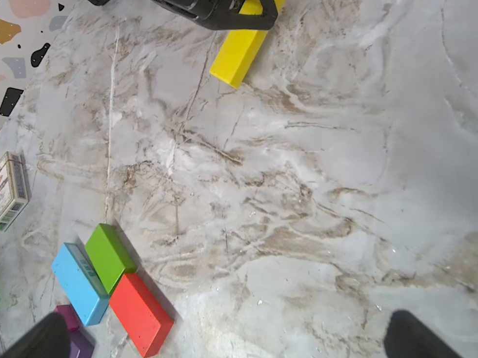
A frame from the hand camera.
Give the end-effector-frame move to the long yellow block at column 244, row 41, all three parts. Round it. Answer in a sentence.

I'd say 1 cm to the right, 3 cm up and 22 cm forward.

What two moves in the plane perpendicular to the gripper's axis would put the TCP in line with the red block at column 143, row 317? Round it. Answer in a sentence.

The sideways and vertical offset from the gripper's axis to the red block at column 143, row 317 is 7 cm to the left and 15 cm down.

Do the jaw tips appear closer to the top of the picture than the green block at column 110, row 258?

No.

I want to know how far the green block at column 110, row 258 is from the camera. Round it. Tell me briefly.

31 cm.

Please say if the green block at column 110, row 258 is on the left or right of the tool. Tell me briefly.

Left, I think.

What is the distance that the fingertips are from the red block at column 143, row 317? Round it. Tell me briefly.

20 cm from the fingertips.

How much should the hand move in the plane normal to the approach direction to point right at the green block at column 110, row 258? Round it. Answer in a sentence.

The in-plane displacement from the gripper axis to the green block at column 110, row 258 amounts to 11 cm to the left and 14 cm down.

